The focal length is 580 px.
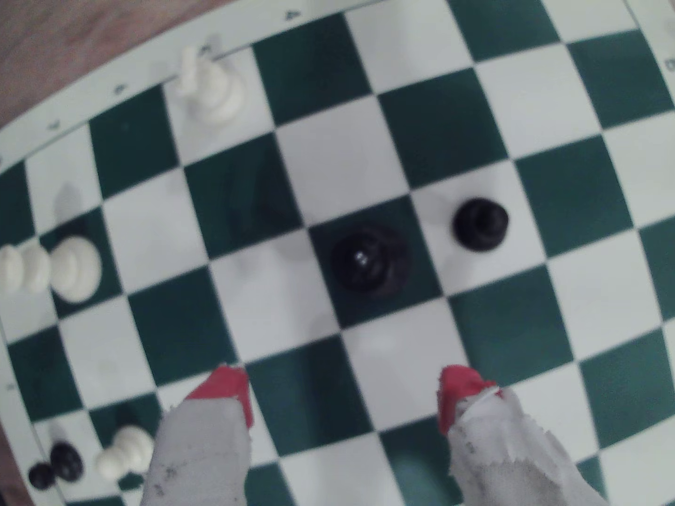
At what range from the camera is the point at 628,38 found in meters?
0.19

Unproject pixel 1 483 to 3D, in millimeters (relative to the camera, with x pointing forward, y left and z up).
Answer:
(214, 173, -113)

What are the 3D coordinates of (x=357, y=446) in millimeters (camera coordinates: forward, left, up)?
(196, -6, -69)

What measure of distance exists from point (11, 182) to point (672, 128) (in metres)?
0.28

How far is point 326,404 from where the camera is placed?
0.650ft

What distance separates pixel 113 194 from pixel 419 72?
0.13 metres

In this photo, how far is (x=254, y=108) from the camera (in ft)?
0.68

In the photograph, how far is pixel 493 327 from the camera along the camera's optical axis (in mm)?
193

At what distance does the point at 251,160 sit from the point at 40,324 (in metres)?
0.12

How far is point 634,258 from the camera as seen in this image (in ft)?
0.62

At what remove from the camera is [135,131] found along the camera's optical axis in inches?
8.30

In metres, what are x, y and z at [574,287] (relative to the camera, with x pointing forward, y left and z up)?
(0.191, -0.083, -0.012)

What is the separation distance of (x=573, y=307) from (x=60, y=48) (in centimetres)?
24.3

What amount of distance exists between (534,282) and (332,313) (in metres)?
0.07

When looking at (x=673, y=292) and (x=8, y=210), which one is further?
(x=8, y=210)

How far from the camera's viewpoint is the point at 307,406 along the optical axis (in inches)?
7.83

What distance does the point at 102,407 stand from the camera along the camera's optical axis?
0.681 feet

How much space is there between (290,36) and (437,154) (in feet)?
0.24

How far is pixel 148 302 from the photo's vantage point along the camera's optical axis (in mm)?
207
